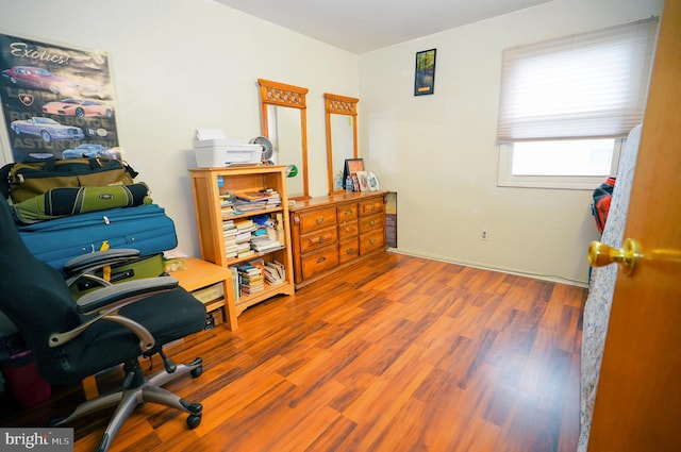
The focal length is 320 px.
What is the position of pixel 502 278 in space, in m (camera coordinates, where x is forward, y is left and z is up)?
(3.10, -1.58, -0.51)

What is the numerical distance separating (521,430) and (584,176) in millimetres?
2260

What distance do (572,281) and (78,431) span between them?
3.62 m

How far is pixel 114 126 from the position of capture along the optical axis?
82.0 inches

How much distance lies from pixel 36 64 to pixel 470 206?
353 centimetres

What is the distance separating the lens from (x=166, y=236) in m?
1.96

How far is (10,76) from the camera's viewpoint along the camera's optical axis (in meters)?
1.73

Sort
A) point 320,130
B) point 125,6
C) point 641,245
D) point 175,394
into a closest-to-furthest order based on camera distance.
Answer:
1. point 641,245
2. point 175,394
3. point 125,6
4. point 320,130

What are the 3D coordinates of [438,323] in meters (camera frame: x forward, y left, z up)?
(2.29, -0.71, -0.70)

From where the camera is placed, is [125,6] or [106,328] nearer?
[106,328]

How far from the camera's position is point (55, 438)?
1.40 metres

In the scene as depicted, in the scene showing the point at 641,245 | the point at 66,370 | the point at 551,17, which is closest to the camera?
the point at 641,245

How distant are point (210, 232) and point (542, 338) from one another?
2.41m

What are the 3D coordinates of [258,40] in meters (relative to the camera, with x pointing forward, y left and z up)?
(2.82, 0.73, 1.64)

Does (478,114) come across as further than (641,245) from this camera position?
Yes

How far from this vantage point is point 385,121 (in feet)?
12.5

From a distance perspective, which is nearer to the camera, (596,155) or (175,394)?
(175,394)

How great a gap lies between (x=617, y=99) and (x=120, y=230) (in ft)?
11.8

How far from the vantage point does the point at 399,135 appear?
3719 mm

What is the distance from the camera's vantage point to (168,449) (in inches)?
53.1

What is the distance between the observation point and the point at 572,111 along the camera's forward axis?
2.65 m

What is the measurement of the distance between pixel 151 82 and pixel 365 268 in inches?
97.2

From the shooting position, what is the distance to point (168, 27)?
226cm
